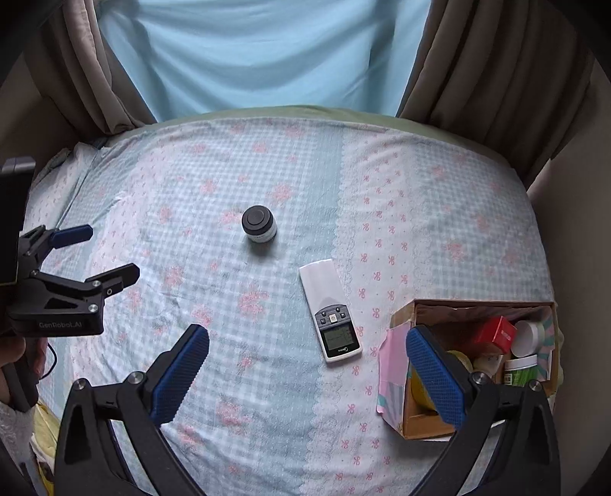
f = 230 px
**i wonder if the black-lidded jar seen at (259, 224) is wider than 100 millimetres
Yes or no?**
no

**Give the depth of the remote seen at (331, 315) relative to the camera. Reply in plain English.**
Looks like 339 millimetres.

**Of the two, the black-lidded jar seen at (259, 224) and the red carton seen at (496, 334), which one is farther back? Reply in plain English.**
Looks like the black-lidded jar.

